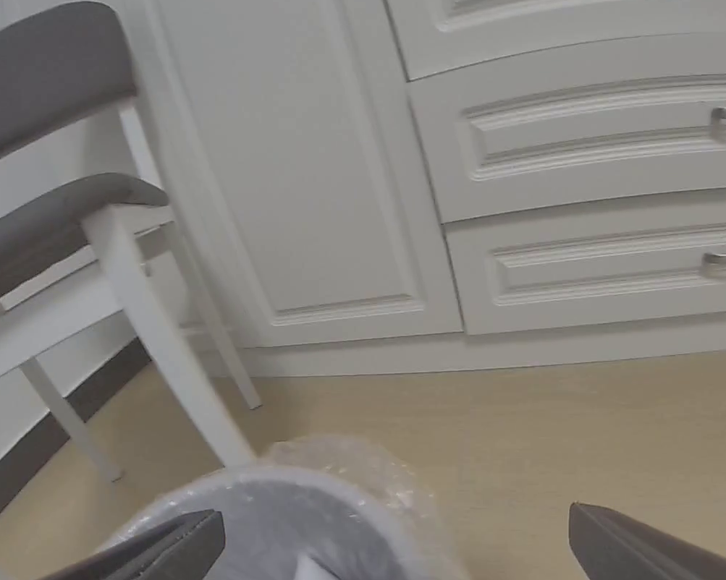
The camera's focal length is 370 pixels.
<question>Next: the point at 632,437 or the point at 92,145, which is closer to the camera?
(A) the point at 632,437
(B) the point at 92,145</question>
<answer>A</answer>
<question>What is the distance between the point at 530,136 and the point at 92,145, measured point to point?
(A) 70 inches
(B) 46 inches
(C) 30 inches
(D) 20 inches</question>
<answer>C</answer>
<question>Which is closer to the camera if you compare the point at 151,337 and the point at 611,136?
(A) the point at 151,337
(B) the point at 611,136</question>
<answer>A</answer>
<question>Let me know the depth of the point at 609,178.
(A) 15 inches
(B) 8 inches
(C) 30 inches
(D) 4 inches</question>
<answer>A</answer>
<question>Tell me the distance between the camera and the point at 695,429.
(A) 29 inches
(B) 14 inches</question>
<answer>B</answer>
